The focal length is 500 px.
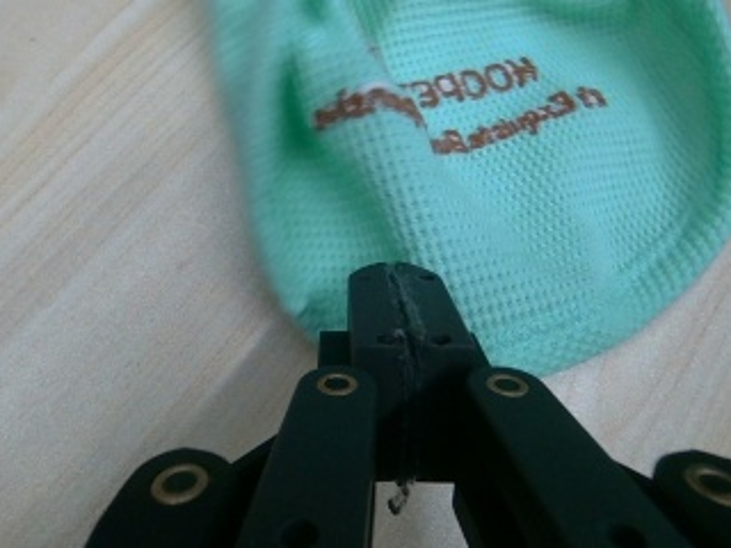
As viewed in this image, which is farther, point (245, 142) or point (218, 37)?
point (218, 37)

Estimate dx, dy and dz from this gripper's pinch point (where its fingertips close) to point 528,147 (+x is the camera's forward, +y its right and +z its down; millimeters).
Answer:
(7, 34, -38)

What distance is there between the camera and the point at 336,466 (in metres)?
0.056

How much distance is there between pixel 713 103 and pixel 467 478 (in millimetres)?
137

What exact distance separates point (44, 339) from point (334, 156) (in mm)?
74

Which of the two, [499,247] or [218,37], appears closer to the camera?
[499,247]

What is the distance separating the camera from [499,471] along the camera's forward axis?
0.060 meters

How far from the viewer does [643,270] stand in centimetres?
11.6

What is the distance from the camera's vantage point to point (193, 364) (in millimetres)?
108

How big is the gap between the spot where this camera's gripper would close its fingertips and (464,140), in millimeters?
43

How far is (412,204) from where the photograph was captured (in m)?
0.097

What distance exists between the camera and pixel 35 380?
0.101 meters

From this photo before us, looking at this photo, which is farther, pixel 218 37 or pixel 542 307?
pixel 218 37

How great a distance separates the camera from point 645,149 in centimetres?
13.3

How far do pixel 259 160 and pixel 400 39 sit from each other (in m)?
0.053

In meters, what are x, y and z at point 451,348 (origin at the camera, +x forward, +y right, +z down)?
(0.075, 0.013, 0.011)

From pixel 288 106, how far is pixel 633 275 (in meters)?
0.086

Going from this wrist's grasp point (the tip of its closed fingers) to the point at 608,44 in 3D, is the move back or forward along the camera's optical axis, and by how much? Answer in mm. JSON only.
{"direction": "forward", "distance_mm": 33}

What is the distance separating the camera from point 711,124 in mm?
146

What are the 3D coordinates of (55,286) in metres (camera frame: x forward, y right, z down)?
(0.107, -0.069, 0.003)

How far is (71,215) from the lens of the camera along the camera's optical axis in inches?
4.43

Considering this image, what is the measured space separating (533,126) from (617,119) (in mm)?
27

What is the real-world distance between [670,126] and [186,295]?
137mm

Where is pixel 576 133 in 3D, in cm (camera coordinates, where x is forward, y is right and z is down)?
(12.6, 5.3, -3.5)

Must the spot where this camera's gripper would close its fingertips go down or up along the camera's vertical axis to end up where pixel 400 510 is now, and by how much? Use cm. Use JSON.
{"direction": "down", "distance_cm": 3.5}
